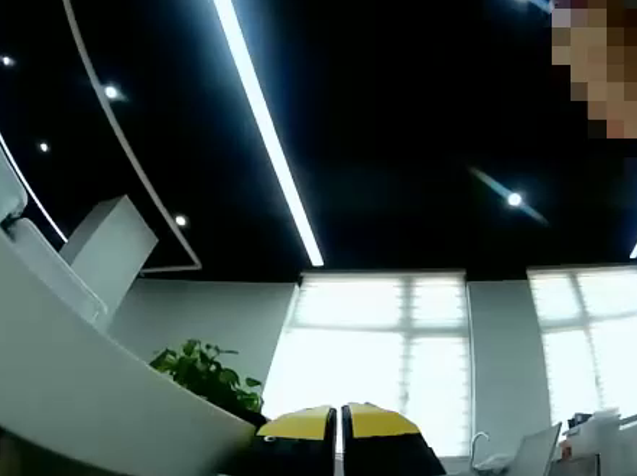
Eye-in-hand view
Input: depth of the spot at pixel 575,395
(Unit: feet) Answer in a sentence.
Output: In this image, the depth of the spot at pixel 575,395 is roughly 5.2 feet.
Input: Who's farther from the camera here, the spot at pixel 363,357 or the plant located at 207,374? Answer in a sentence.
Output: When the spot at pixel 363,357 and the plant located at 207,374 are compared by camera distance, the farther is the spot at pixel 363,357.
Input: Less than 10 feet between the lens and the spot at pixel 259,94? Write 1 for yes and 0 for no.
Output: 1
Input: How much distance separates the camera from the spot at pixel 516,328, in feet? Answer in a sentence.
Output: Relative to the camera, the spot at pixel 516,328 sits at a depth of 7.4 feet.
